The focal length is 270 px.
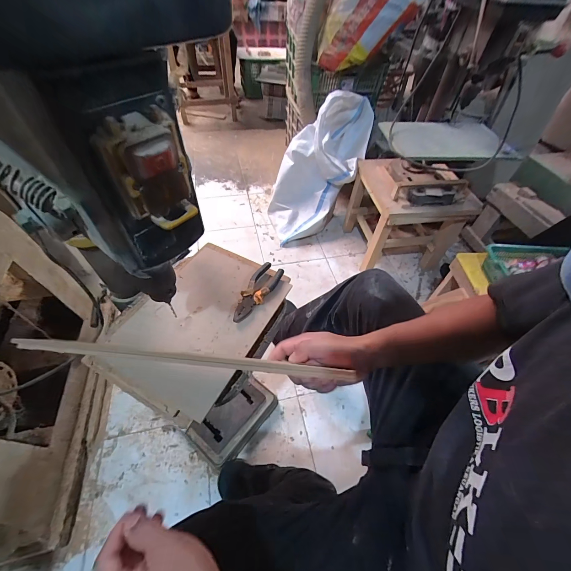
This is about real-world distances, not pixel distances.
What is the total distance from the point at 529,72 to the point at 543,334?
5.365 feet

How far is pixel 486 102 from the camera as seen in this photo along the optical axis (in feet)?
4.486

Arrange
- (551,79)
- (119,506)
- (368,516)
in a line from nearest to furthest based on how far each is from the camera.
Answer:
1. (368,516)
2. (119,506)
3. (551,79)

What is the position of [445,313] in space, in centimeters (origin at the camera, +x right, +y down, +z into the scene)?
(24.7, 4.3, 41.7)

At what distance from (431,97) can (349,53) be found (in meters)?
0.463

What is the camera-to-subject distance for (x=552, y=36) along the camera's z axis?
113.2cm

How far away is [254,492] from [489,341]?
2.200 feet

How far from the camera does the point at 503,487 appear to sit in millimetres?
199

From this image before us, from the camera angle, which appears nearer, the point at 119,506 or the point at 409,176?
the point at 119,506

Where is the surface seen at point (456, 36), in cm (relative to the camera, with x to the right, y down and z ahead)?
(46.9, -68.1, 74.0)

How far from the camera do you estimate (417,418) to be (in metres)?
0.429

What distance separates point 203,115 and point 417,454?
288.1 centimetres

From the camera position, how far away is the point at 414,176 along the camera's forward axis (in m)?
1.010

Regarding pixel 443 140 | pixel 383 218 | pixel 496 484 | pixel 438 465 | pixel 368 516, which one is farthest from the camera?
pixel 383 218

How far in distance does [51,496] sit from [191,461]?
12.63 inches

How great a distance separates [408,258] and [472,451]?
1169 millimetres

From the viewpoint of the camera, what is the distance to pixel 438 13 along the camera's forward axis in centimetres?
76.3

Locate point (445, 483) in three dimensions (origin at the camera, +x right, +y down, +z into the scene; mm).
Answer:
(165, 204, 279)

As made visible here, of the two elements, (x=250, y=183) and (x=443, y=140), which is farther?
(x=250, y=183)

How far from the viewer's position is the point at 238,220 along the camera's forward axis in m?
1.486

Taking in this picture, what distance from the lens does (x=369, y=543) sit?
356 mm

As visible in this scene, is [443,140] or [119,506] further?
[443,140]

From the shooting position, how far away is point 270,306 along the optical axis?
0.501 metres
